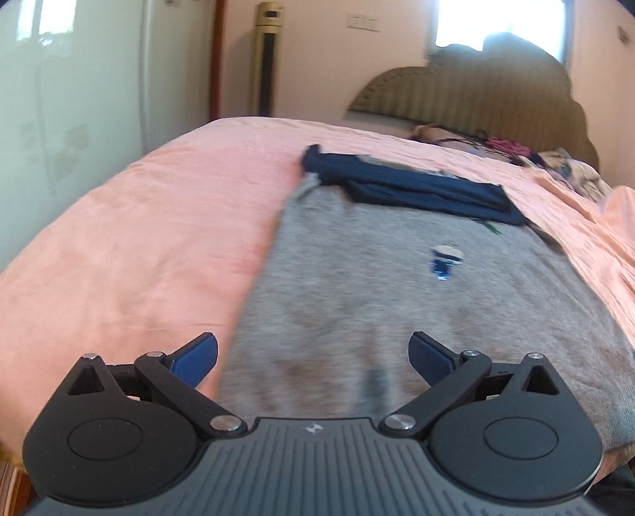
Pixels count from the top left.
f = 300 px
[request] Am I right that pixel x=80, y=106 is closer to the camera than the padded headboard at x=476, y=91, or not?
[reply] yes
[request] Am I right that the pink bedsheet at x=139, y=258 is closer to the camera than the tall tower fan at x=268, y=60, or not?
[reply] yes
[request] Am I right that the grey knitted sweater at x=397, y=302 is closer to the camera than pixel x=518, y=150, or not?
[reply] yes
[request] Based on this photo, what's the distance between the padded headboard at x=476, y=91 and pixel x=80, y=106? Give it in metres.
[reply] I'd say 1.803 metres.
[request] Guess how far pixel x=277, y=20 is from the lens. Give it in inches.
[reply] That's 40.3 inches.
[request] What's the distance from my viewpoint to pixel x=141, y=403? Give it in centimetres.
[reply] I'd say 5.9 centimetres.
